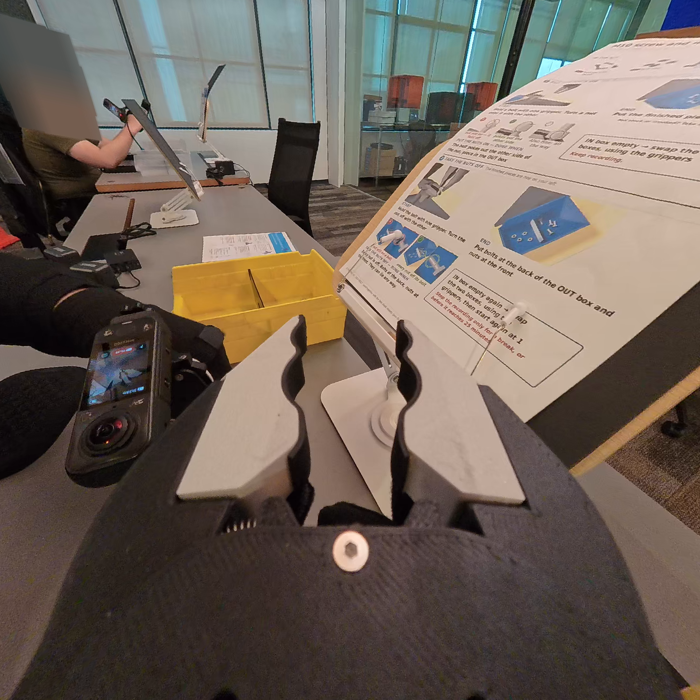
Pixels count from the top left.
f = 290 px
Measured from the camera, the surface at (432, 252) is 30.0 cm away.
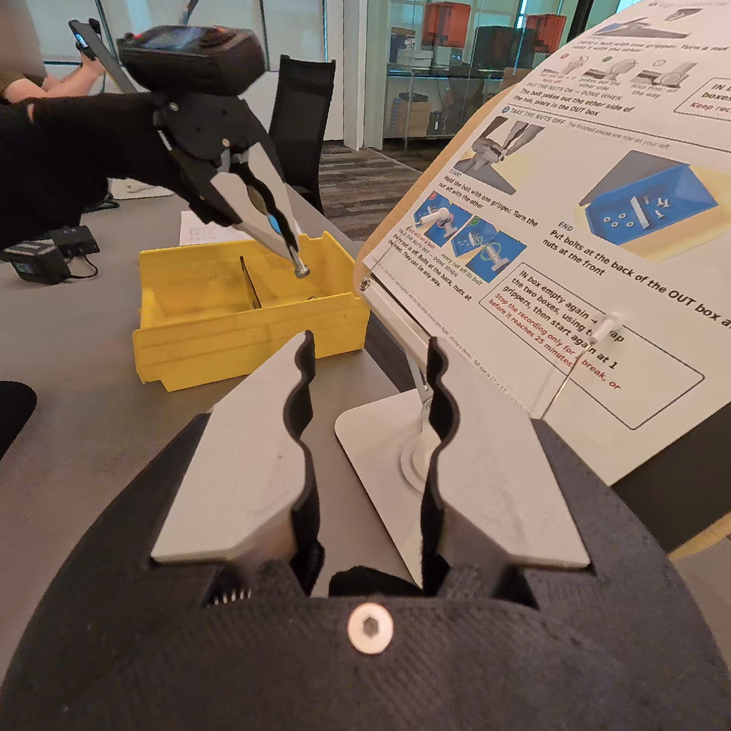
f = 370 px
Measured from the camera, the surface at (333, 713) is 4.1 cm away.
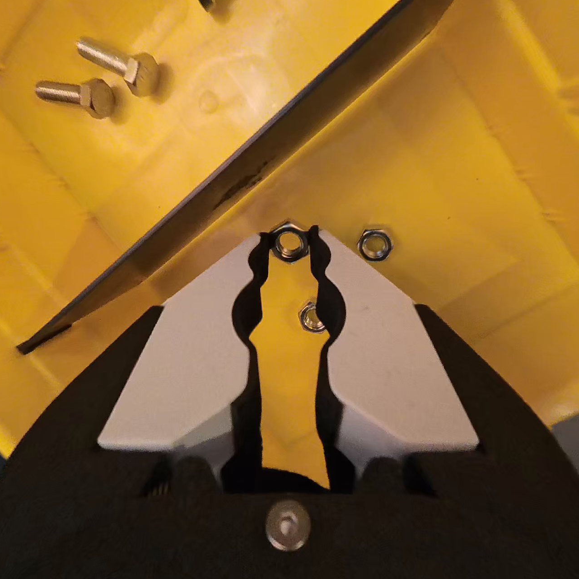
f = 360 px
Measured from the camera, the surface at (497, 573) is 4.6 cm away.
